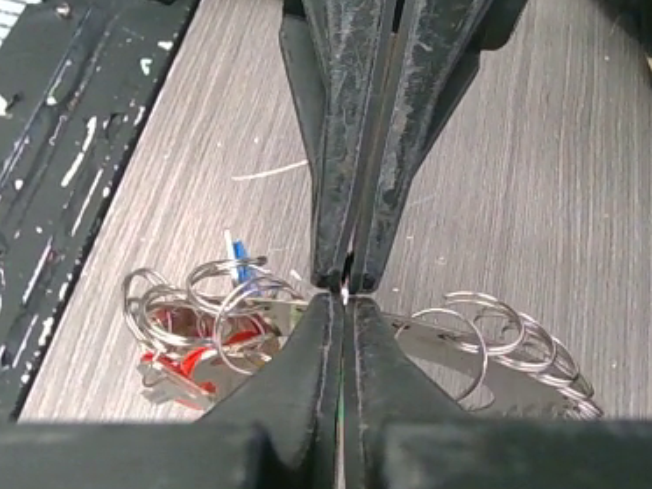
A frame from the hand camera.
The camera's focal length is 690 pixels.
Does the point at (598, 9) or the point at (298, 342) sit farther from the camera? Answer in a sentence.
The point at (598, 9) is deeper.
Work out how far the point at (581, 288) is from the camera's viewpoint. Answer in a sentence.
The point at (581, 288) sits about 40.5 cm away.
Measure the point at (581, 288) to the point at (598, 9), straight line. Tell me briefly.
Straight line: 22.8 cm.
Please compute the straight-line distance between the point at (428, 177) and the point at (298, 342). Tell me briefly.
32.8 cm or so.
